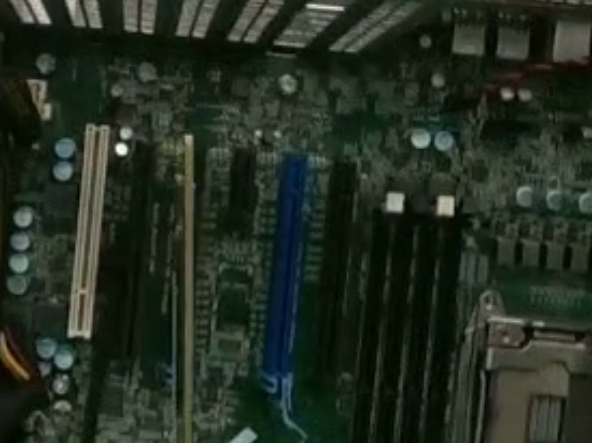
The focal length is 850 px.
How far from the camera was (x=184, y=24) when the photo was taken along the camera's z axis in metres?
0.318

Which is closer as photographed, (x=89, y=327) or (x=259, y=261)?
(x=89, y=327)

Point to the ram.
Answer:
(188, 325)

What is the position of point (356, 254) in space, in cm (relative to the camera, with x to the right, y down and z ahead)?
(2.4, 1.4, 36.5)

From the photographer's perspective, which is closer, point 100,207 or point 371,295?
point 100,207

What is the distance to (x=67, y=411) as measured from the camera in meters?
0.345

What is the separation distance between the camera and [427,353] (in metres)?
0.370

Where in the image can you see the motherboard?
(319, 130)

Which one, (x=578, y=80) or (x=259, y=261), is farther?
(x=578, y=80)

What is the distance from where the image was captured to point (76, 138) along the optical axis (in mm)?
343

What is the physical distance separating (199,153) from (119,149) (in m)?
0.035

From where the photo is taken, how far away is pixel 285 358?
351 mm

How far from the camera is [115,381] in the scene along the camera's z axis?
1.142 ft

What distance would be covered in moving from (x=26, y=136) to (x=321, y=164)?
128mm

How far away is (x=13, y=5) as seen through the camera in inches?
11.70

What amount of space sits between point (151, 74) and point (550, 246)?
0.589 ft

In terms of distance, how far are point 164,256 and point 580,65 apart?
0.182m

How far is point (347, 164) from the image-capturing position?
35.7 cm

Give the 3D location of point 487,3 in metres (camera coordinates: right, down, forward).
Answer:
(0.071, -0.083, 0.341)
